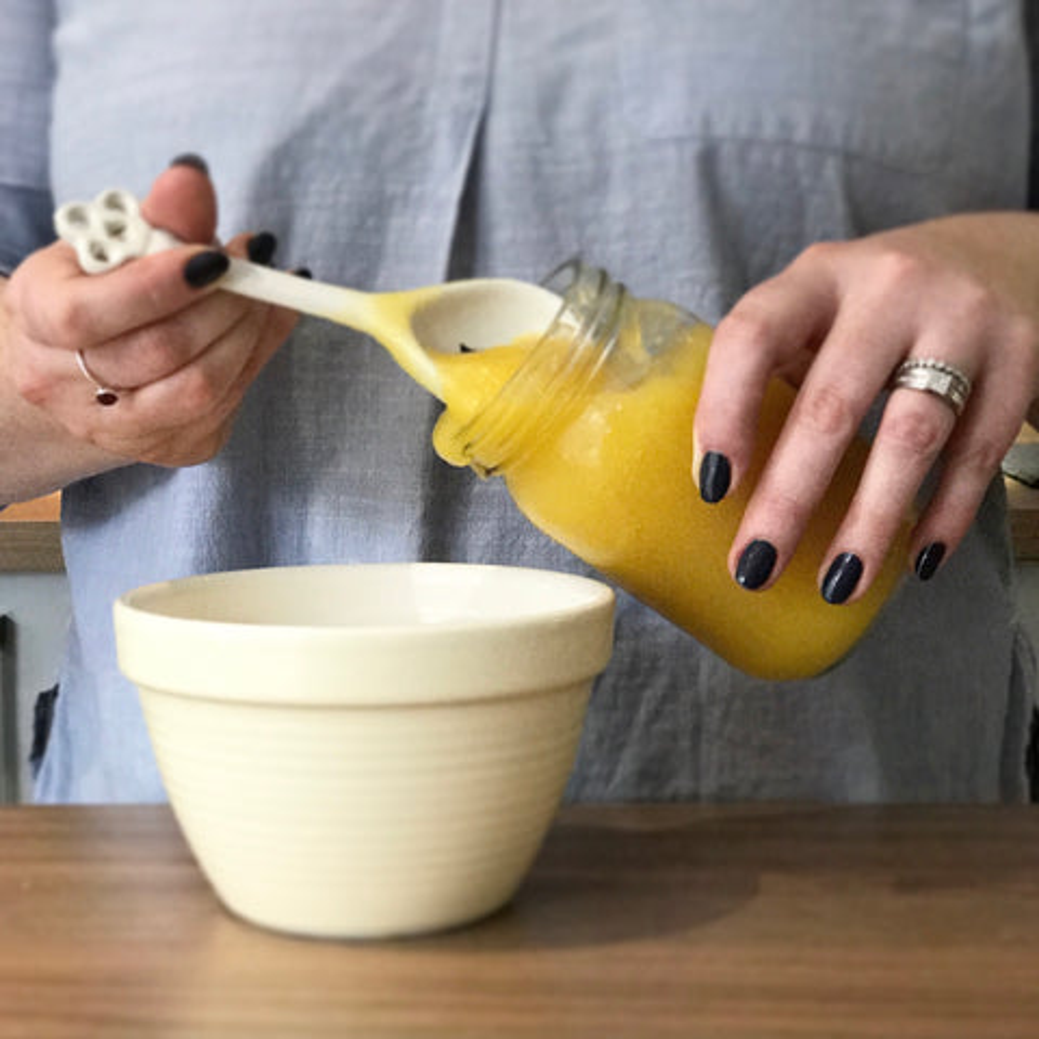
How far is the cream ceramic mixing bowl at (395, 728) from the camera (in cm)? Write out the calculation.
Opposite edges: (117, 650), (611, 650)
Real span ~ 16.2 cm
Apparent span = 611 - 117 = 494 px
Focal length ~ 1560 px
Depth = focal length * real span / apparent span = 1560 * 16.2 / 494 = 51.2 cm
